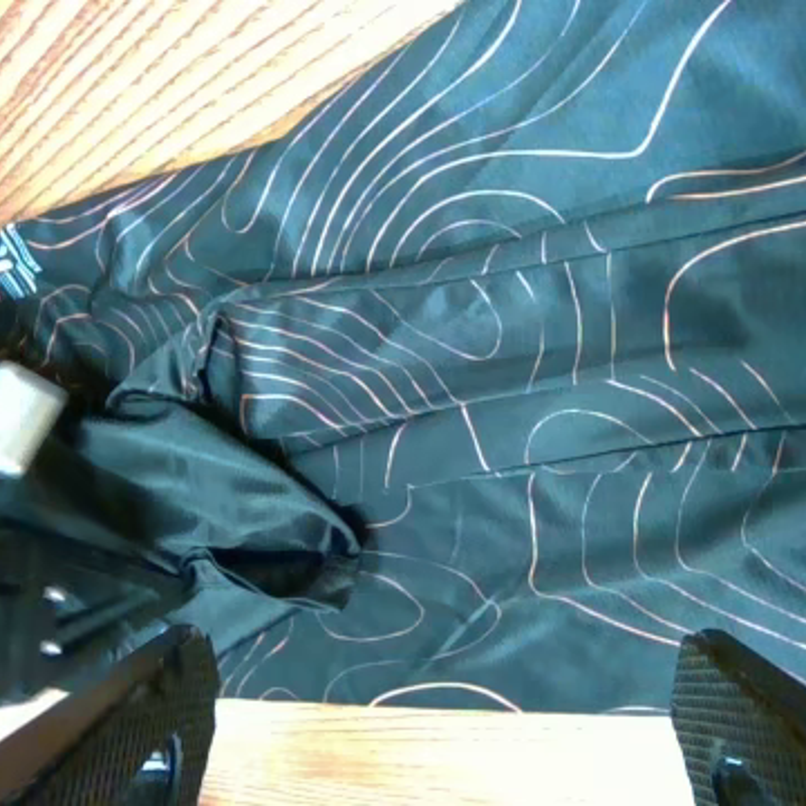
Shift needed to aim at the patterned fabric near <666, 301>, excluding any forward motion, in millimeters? 61 millimeters to the right; 13 millimeters up
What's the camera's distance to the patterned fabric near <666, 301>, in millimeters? 200 millimeters
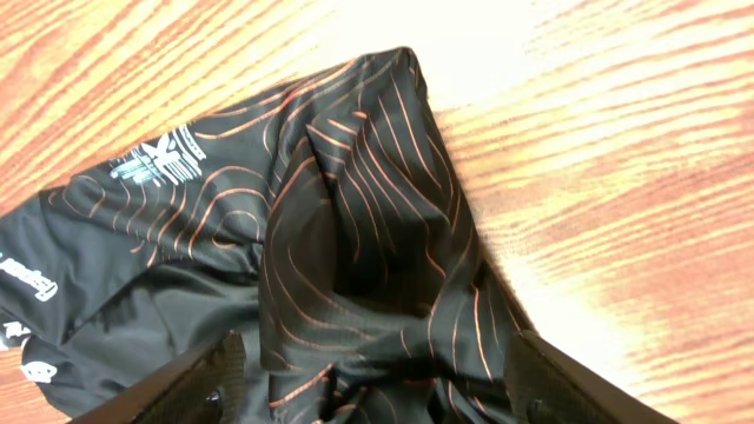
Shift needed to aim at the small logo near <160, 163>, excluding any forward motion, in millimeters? 127 millimeters to the left; 3 millimeters up
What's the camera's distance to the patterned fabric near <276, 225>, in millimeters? 202 millimeters
